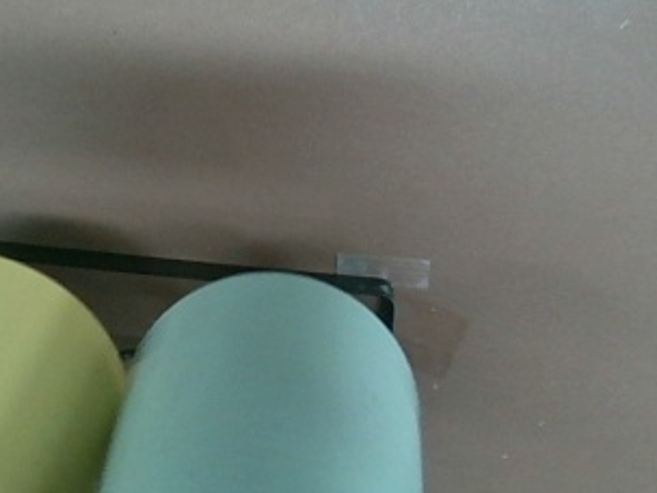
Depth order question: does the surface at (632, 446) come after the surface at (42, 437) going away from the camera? yep
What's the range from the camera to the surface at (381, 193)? approx. 266 millimetres
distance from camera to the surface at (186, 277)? approx. 270 millimetres
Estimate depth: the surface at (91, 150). approx. 264 millimetres
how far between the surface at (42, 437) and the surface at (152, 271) approx. 120 millimetres
